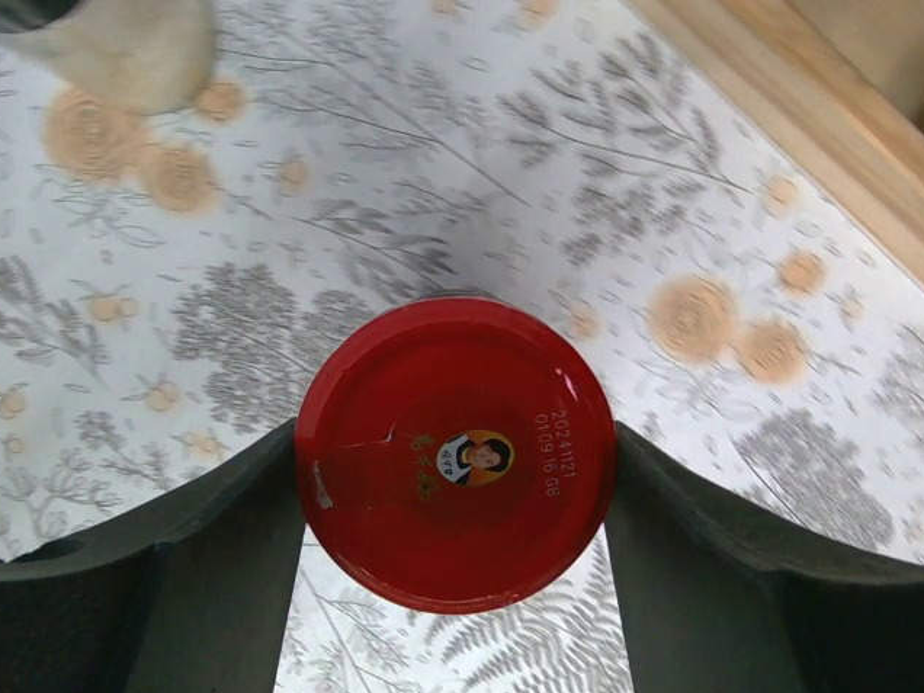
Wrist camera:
gripper opening for the red lid (cm): 6.3
the red lid z-depth (cm): 12.4
